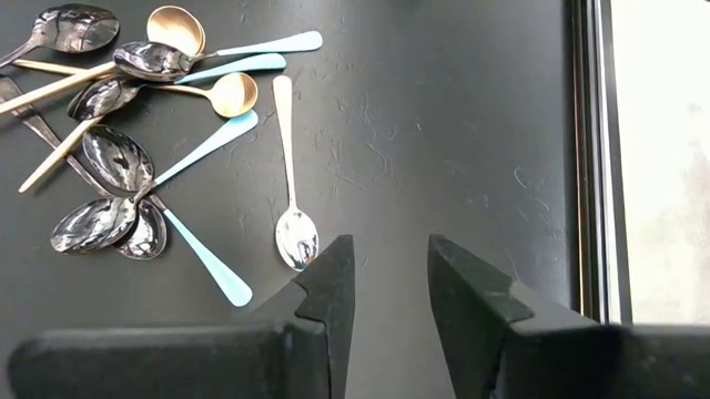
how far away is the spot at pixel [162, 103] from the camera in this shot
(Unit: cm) 29.1
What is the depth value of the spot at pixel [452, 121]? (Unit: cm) 38.1
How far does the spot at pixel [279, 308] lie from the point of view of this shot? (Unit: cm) 6.3
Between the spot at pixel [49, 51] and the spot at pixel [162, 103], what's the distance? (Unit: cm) 8.6
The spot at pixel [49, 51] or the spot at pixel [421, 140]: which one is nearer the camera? spot at pixel [49, 51]
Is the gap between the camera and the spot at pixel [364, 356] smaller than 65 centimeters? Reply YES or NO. YES.
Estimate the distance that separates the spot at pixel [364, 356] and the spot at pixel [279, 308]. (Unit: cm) 28.2
